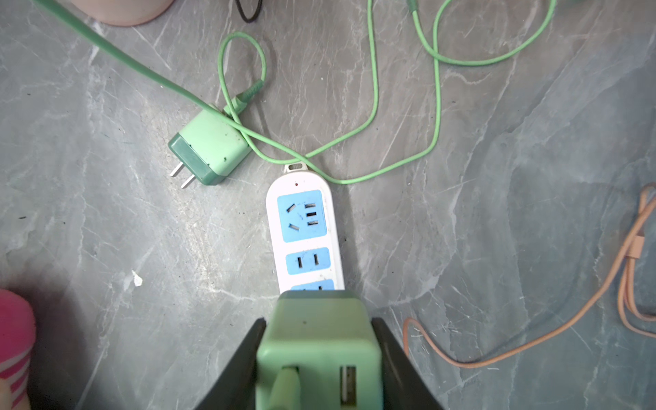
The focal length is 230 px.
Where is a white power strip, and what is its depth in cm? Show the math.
Pixel: (299, 197)
Edges: (270, 233), (335, 224)
Size in the image = √((335 − 270)² + (233 − 224)²) = 66 px
Actual size ≈ 5.0 cm
Depth = focal length × actual size ÷ size in the image = 230 × 5.0 ÷ 66 = 17.4 cm
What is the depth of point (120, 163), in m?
0.192
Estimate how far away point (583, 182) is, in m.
0.220
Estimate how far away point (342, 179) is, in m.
0.205
